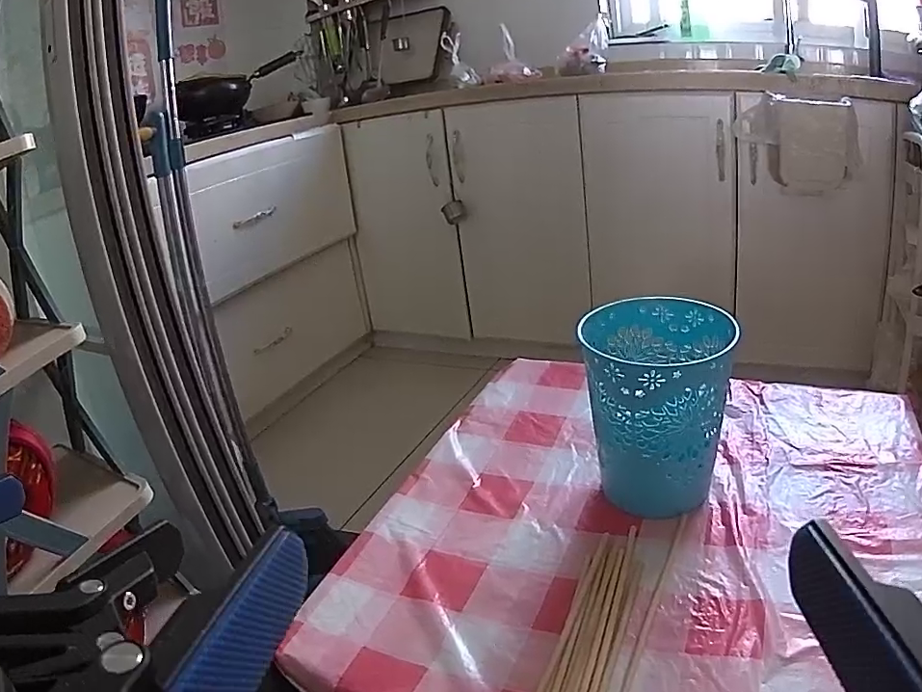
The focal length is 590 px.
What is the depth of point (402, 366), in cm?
176.7
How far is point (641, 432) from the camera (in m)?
0.450
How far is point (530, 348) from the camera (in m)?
1.683
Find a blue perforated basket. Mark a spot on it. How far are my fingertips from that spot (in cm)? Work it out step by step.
Where the fingertips would meet: pixel (552, 529), depth ≈ 12.9 cm
Blue perforated basket: pixel (642, 413), depth ≈ 44.1 cm
Forward = object depth − fingertip depth = 44.1 − 12.9 = 31.2 cm
Right of the fingertips ≈ 6.9 cm
Down from the fingertips ≈ 0.0 cm
Total distance = √(forward² + right² + down²) = √(31.2² + 6.9² + 0.0²) = 32.0 cm
